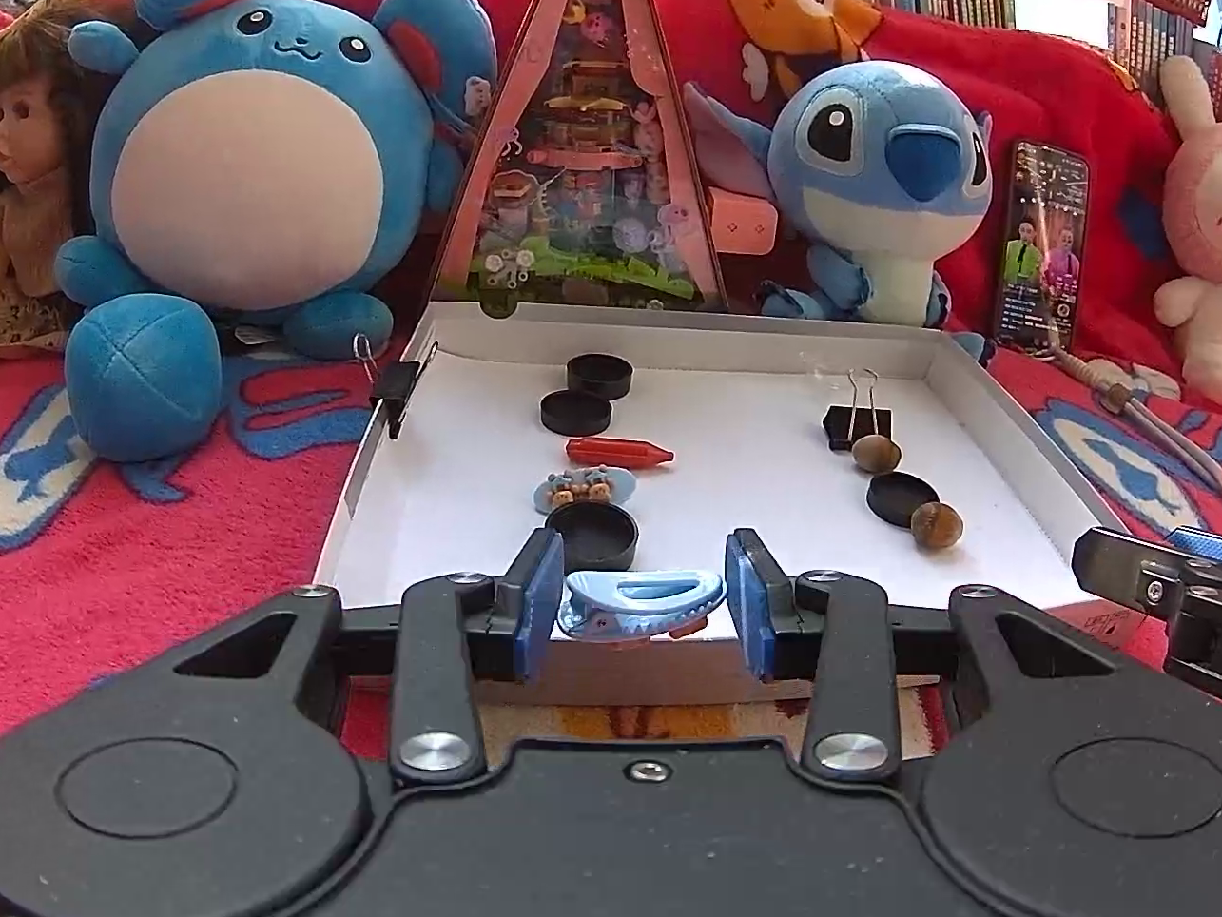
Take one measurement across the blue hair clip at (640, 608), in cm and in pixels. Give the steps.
Real size ≈ 1.4 cm
Endpoints: (640, 572), (641, 640)
Apparent size = √((641 - 640)² + (640 - 572)²) = 68 px
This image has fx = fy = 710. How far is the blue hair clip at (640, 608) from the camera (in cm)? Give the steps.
Depth = focal length · real size / apparent size = 710 · 1.4 / 68 = 14.6 cm
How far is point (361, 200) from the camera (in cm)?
33.3
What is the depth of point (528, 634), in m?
0.099
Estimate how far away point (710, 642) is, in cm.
18.4
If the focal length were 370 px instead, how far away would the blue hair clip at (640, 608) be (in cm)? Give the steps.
Depth = focal length · real size / apparent size = 370 · 1.4 / 68 = 7.6 cm
